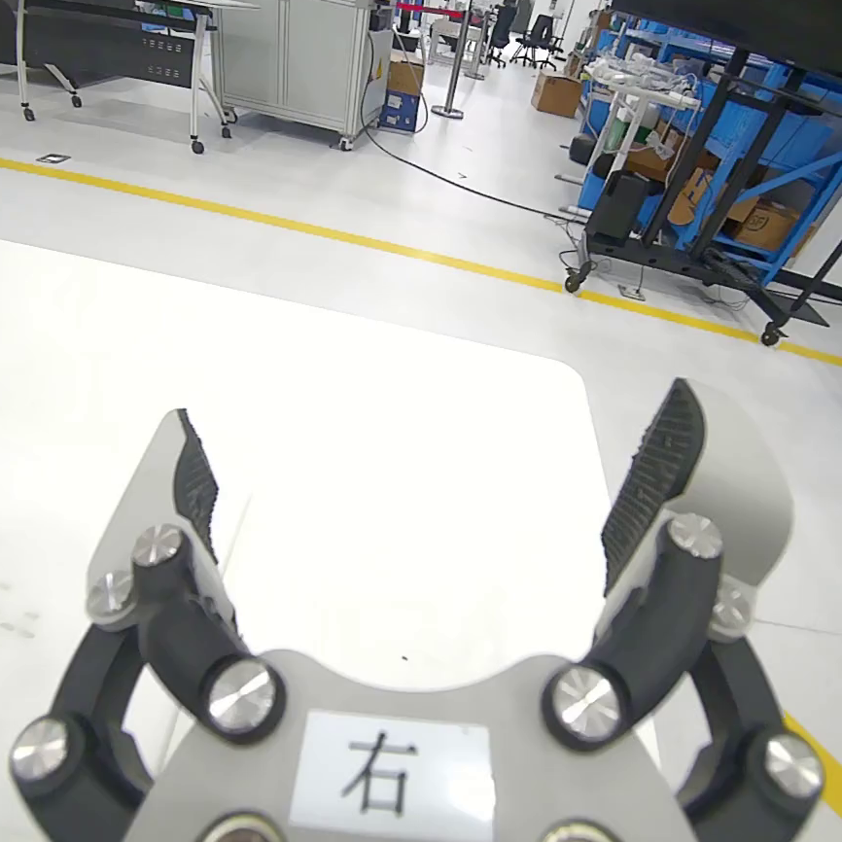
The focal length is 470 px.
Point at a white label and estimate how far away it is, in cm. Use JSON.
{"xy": [371, 775], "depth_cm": 5.1}
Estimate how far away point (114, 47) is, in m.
2.708
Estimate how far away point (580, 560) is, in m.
0.335
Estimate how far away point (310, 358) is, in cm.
43.8
